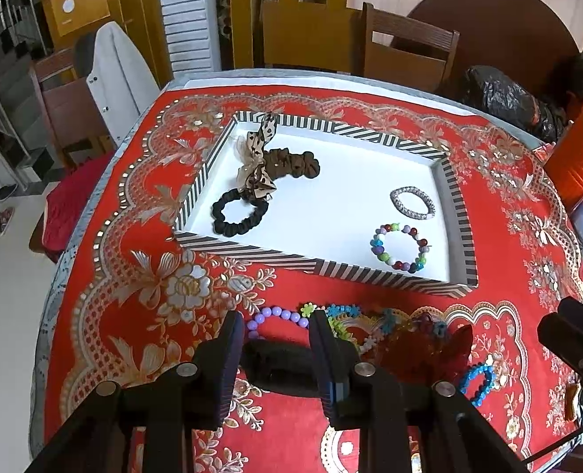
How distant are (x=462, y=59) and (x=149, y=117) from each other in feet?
3.528

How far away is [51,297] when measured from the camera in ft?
0.763

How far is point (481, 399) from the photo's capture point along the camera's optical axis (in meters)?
0.200

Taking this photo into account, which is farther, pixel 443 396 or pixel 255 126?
pixel 255 126

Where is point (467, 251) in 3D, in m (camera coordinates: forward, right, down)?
(0.274, 0.211, 0.015)

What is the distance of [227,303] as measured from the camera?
255mm

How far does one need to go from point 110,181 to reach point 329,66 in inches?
35.21

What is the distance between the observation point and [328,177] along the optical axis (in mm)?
354

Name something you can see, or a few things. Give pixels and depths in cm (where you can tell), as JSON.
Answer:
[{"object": "red tablecloth", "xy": [290, 429], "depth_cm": 19.3}, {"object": "striped tray", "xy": [323, 268], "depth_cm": 25.9}, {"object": "silver bracelet", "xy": [412, 203]}, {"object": "multicolor bead bracelet", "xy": [399, 247]}, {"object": "black scrunchie ring", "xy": [240, 216]}]

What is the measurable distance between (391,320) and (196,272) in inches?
8.15

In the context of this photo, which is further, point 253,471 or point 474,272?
point 474,272

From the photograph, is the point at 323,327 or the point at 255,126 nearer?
the point at 323,327

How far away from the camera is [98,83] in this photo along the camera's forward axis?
0.627 metres

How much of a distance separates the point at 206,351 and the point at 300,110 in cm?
45.4

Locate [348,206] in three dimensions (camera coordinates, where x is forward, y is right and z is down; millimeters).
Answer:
(329, 70, -37)

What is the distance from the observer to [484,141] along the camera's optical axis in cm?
48.2

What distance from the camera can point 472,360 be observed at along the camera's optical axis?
0.231m

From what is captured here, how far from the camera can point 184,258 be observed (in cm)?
27.8
